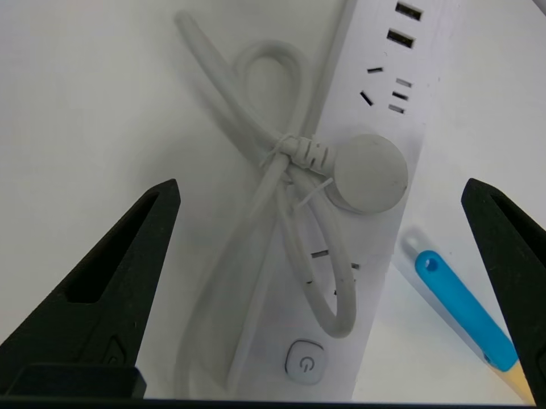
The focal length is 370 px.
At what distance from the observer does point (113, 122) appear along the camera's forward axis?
0.181 metres

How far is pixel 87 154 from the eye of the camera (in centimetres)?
17.9

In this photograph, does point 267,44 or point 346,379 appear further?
point 267,44

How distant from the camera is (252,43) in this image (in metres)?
0.189

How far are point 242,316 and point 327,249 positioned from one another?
58 millimetres

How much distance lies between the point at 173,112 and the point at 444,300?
0.161 metres

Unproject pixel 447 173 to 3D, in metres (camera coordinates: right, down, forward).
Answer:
(0.098, -0.017, 0.202)

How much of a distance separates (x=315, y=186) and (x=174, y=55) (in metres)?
0.099

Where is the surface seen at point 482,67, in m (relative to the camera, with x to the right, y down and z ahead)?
(0.120, -0.079, 0.205)

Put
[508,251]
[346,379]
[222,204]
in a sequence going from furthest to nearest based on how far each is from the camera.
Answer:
[222,204]
[346,379]
[508,251]

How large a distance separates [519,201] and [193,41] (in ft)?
0.653

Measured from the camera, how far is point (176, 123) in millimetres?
184

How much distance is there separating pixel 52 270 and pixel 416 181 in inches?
7.38

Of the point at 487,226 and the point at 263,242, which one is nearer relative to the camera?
the point at 487,226

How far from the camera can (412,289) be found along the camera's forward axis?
0.623 ft

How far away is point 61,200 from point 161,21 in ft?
0.328

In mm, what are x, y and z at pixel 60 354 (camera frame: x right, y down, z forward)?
(-36, 25, 63)

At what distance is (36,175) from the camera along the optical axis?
6.93 inches

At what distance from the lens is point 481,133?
204mm

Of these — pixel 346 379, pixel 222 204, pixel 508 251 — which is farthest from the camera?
pixel 222 204

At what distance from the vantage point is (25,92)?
0.178 metres

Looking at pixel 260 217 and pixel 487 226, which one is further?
pixel 260 217

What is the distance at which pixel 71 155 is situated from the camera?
178 millimetres
